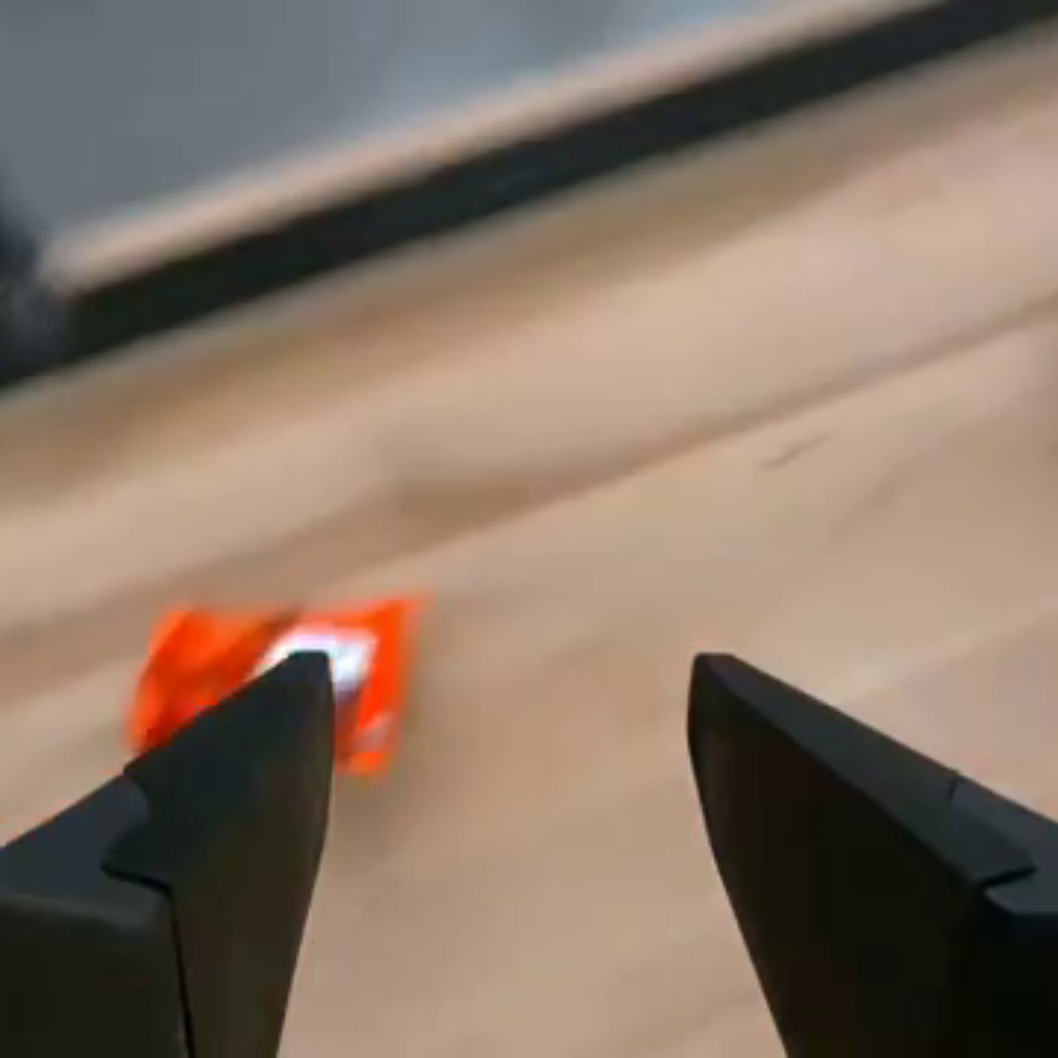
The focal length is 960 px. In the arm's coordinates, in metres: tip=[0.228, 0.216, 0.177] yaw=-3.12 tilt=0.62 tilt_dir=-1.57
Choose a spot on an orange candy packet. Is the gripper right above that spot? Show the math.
Orange candy packet: pixel (195, 668)
Where the gripper would land: (462, 765)
Offset right in the image: about -0.076 m
Offset up in the image: about 0.027 m
Image right, in the arm's axes = (cos(yaw), sin(yaw)) = (cos(-3.12), sin(-3.12)) = (-1.000, -0.022)
Image up, in the arm's axes = (-sin(yaw), cos(yaw)) = (0.022, -1.000)
Move = offset right * image right + offset up * image up = -0.076 * (-1.000, -0.022) + 0.027 * (0.022, -1.000) = (0.077, -0.025) m
Goal = tip + move = (0.228, 0.216) + (0.077, -0.025) = (0.305, 0.191) m
Length of the move = sqrt(0.077^2 + (-0.025)^2) = 0.081 m
Lined up (within 0.02 m)? 0.081 >= 0.02, so no
